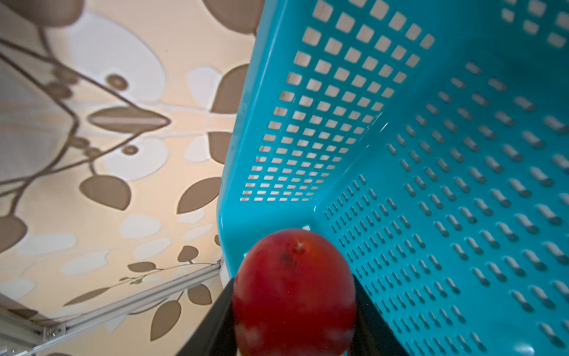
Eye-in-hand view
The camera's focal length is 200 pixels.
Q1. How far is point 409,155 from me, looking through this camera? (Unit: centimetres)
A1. 14.7

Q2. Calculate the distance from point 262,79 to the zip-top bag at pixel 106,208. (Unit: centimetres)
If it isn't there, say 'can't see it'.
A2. can't see it

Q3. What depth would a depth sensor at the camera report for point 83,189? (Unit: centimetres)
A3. 27.2

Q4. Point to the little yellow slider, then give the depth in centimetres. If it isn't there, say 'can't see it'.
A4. can't see it

